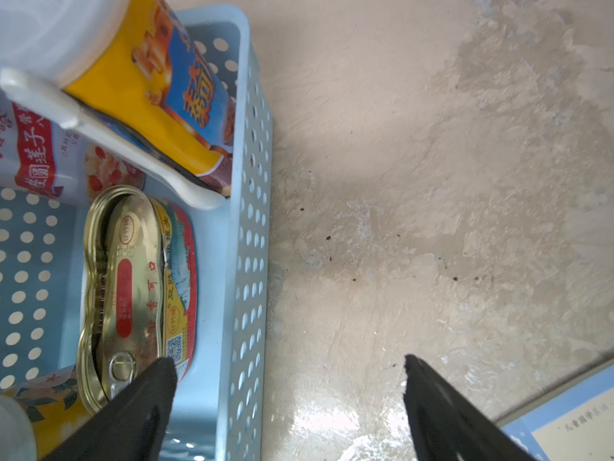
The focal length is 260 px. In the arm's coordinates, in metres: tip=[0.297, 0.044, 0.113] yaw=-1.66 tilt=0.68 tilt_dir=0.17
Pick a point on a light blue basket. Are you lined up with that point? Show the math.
Light blue basket: at (232, 258)
Going straight down, the gripper lands at: (318, 329)
Error right in the image: about -0.033 m
Error up in the image: about 0.042 m
Image right, in the arm's axes = (cos(yaw), sin(yaw)) = (cos(-1.66), sin(-1.66)) = (-0.089, -0.996)
Image up, in the arm's axes = (-sin(yaw), cos(yaw)) = (0.996, -0.089)
Move = error right * image right + error up * image up = -0.033 * (-0.089, -0.996) + 0.042 * (0.996, -0.089) = (0.045, 0.029) m
Goal = tip + move = (0.297, 0.044) + (0.045, 0.029) = (0.342, 0.073) m
Distance to move = sqrt(0.045^2 + 0.029^2) = 0.054 m
Lined up (within 0.02 m)? 0.054 >= 0.02, so no
